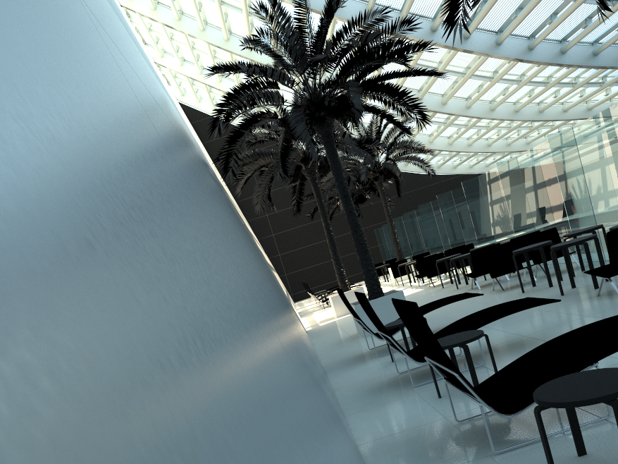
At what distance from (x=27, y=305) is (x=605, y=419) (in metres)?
4.36

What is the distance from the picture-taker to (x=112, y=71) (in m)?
2.57

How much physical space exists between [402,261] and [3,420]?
24306 mm

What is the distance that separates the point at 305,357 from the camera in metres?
5.17

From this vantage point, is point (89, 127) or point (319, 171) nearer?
point (89, 127)

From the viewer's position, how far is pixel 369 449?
486cm

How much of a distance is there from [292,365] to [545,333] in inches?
205

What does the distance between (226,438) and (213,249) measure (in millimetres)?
1605

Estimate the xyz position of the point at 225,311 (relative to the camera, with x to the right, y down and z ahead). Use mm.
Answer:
(-220, 207, 1611)

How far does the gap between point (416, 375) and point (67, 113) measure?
21.4 ft

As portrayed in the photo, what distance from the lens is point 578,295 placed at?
9.23m

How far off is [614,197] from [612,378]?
910cm

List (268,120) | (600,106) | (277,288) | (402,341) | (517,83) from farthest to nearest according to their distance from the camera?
(600,106)
(517,83)
(268,120)
(277,288)
(402,341)

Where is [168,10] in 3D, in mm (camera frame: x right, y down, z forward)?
(-5247, -8110, 24945)

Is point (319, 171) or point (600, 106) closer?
point (319, 171)

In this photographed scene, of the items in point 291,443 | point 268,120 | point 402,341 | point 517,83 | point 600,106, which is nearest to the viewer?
point 291,443

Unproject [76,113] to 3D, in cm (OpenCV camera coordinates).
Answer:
(-42, -21, 117)

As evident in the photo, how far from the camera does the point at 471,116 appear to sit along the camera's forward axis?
25.2 m

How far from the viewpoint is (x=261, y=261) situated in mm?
10255

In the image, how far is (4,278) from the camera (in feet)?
1.47

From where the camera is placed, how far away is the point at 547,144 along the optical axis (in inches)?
530

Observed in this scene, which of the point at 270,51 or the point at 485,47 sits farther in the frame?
the point at 485,47

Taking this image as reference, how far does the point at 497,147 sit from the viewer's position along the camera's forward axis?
31335 millimetres
